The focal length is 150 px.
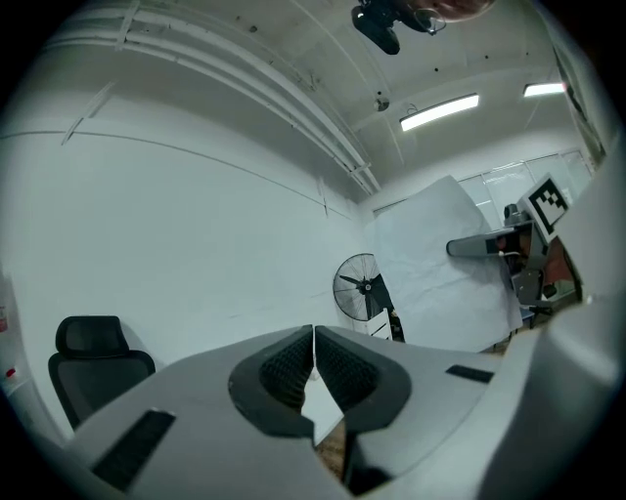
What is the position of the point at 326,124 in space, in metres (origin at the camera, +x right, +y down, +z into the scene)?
(0.139, -1.341, 1.282)

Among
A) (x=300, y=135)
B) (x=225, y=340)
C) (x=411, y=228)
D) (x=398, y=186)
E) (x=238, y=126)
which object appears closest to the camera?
(x=411, y=228)

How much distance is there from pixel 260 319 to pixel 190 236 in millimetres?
674

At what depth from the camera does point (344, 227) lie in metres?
2.232

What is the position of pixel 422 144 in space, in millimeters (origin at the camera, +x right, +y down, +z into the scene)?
(2133, -2098, 2127)

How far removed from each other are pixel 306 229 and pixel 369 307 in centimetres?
118.6

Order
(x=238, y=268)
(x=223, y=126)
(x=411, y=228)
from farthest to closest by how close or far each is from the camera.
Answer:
(x=223, y=126), (x=238, y=268), (x=411, y=228)

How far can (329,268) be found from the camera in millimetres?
1638

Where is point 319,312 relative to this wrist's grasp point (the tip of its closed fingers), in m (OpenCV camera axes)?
(0.051, 0.540, 1.229)

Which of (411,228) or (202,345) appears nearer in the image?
(411,228)

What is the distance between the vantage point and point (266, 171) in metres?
1.279

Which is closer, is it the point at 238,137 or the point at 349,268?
the point at 238,137

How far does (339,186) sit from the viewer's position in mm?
2586

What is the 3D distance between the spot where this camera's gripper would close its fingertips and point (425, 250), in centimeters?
22.6

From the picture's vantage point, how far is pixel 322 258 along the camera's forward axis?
5.209 ft

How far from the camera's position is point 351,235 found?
2.338 metres

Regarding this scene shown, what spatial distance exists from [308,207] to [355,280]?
3.332 feet

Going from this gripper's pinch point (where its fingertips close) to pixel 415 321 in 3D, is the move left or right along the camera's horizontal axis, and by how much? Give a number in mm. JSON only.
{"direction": "right", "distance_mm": 176}

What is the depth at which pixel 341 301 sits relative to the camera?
64.81 inches

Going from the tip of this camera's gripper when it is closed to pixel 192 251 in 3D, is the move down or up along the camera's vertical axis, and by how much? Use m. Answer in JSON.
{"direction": "up", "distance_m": 0.049}

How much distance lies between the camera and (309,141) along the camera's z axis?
7.222 feet

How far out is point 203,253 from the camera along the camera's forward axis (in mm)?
742

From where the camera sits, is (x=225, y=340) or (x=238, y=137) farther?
(x=238, y=137)

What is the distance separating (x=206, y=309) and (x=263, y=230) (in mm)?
668

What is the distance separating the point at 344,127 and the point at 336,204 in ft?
3.950

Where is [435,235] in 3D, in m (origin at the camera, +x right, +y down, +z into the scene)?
(0.212, -0.026, 0.212)

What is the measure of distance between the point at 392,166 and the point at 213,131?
3002mm
